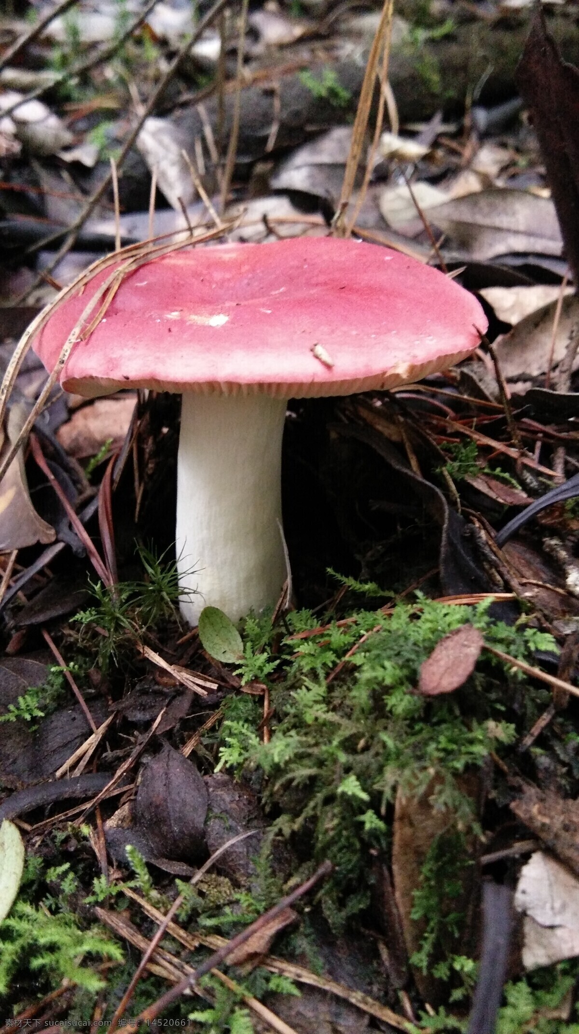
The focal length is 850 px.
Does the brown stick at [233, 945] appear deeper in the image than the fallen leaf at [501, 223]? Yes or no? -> No.
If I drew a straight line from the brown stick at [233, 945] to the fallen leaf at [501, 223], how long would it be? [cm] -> 19.8 cm.
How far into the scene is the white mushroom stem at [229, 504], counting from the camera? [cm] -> 17.0 cm.
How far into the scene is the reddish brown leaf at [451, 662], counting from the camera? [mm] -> 120 mm.
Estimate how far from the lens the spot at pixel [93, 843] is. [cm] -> 13.7 cm.
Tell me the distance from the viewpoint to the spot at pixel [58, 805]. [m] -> 0.146 m.
